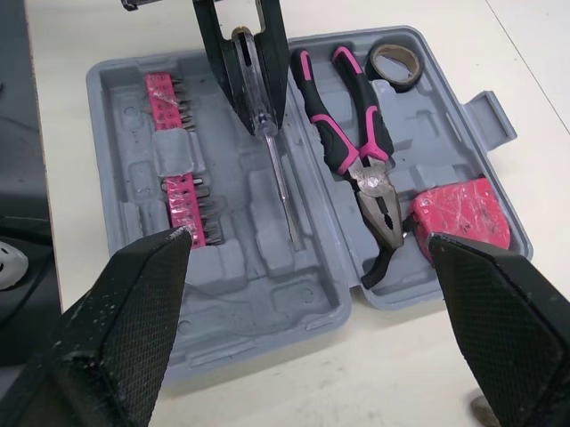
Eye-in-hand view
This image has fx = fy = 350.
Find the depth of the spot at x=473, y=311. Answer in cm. Its depth is about 7.9cm.
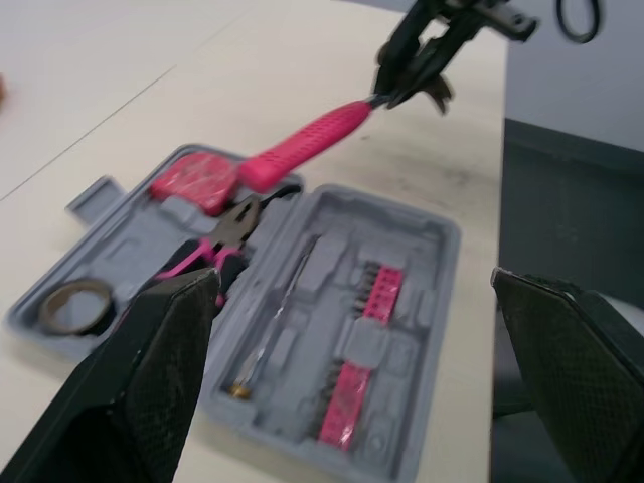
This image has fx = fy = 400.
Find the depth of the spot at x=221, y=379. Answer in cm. Its depth is about 21.5cm.
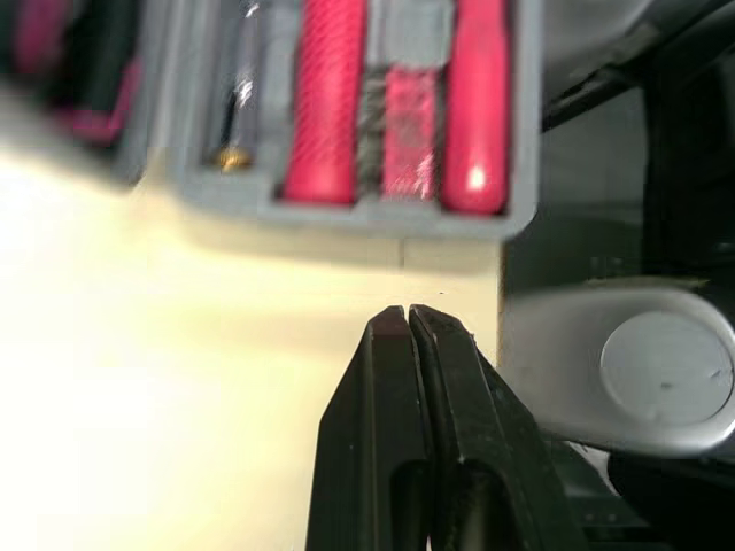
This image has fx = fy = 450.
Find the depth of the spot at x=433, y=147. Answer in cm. Its depth is about 15.7cm.
